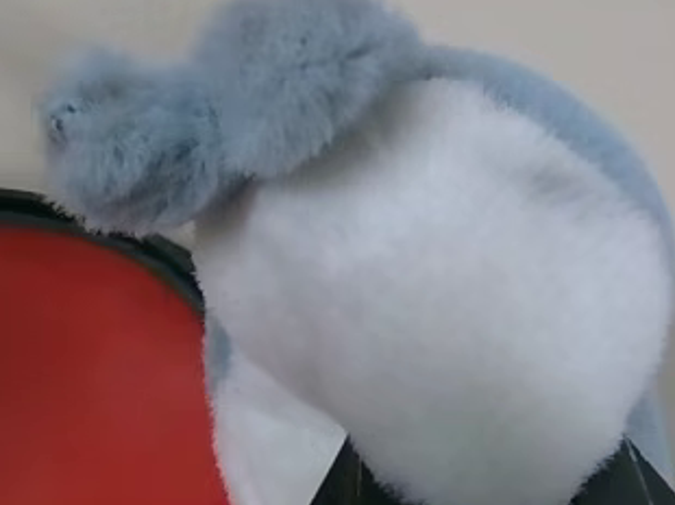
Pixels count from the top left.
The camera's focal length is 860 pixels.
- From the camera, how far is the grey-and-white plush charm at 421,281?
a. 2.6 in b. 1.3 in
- a
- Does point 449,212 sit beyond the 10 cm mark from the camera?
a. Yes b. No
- b
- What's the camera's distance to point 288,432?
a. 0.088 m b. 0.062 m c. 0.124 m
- a
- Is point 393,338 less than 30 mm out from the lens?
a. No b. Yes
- a
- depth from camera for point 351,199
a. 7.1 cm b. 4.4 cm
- a
